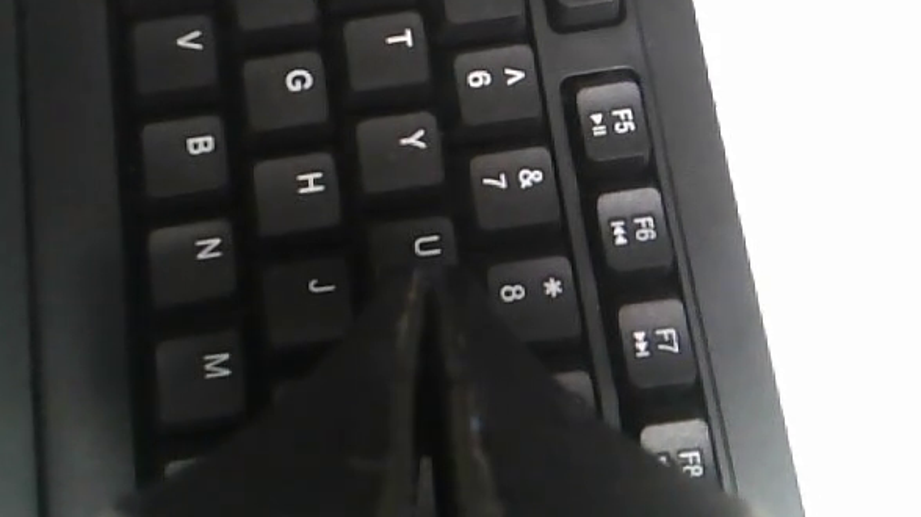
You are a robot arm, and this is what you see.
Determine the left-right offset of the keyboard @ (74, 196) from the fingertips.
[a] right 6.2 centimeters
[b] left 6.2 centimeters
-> [b] left 6.2 centimeters
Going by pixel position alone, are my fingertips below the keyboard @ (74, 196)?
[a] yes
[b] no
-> [a] yes
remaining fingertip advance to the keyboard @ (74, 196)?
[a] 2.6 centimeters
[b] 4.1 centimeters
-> [a] 2.6 centimeters
